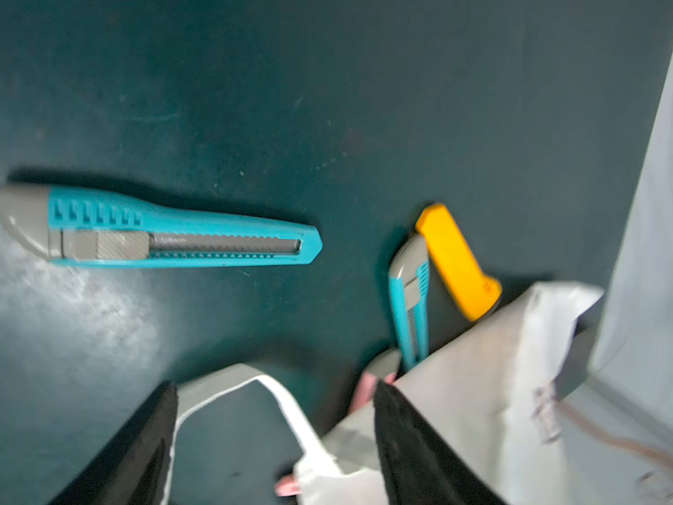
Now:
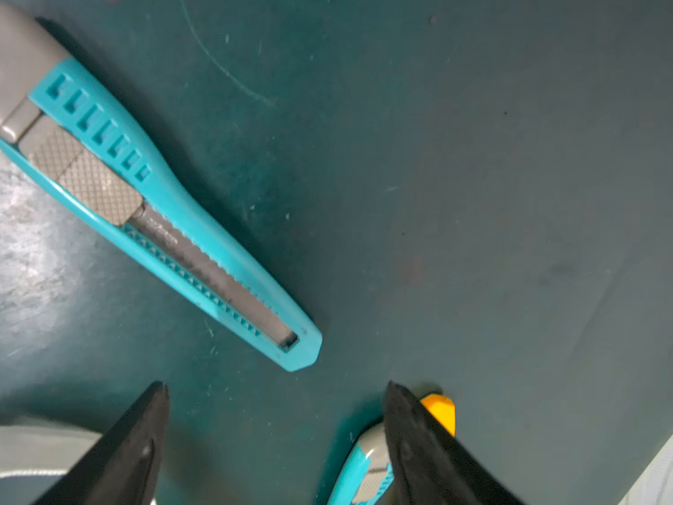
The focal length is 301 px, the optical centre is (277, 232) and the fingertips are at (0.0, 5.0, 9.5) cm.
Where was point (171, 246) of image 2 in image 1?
[184, 245]
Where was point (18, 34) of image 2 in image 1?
[20, 198]
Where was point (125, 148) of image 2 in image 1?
[117, 213]
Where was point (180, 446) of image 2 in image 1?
[277, 347]
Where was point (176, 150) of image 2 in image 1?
[145, 188]
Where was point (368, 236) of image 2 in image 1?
[304, 143]
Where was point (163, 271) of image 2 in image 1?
[190, 261]
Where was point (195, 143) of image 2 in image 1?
[153, 175]
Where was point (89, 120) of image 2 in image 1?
[87, 214]
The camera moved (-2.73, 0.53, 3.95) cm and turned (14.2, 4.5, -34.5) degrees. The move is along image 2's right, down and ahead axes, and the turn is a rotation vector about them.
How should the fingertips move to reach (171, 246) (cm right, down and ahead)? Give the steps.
Same point in image 1: (184, 245)
Lens distortion: small
With the camera's turn undone = (184, 245) rotated by (-14.2, -4.5, 34.5) degrees = (144, 253)
Shift in x = 144 - 171 = -27 px
Pixels from centre = 144 - 277 = -133 px
Depth = (focal length × move right - pixels from centre × move ahead) / shift = (301 × (-2.73) - (-133) × 3.95) / (-27) = (-821.73 - (-525.35)) / (-27) = -296.38 / (-27) = 11.0 cm
Right of the camera = (x - centre x) × depth / focal length = (171 - 277) × 11.0 / 301 = -3.9 cm
Down from the camera = (y - centre y) × depth / focal length = (246 - 232) × 11.0 / 301 = 0.5 cm
From the fingertips = (right, down, depth) - fingertips = (-3.9, 0.5, 11.0) - (0.0, 5.0, 9.5) = (-3.9, -4.5, 1.5) cm
Between the fingers? no
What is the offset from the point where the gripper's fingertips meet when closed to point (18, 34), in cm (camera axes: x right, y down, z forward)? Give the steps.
Same point in image 1: (20, 198)
Lens distortion: small, but non-square pixels can throw off triangulation
Depth by eye ≈ 8.1 cm
Right of the camera ≈ -7.0 cm
Down from the camera ≈ -5.0 cm
From the fingertips = (right, down, depth) - fingertips = (-7.0, -5.0, 8.1) - (0.0, 5.0, 9.5) = (-7.0, -10.0, -1.4) cm
Between the fingers? no
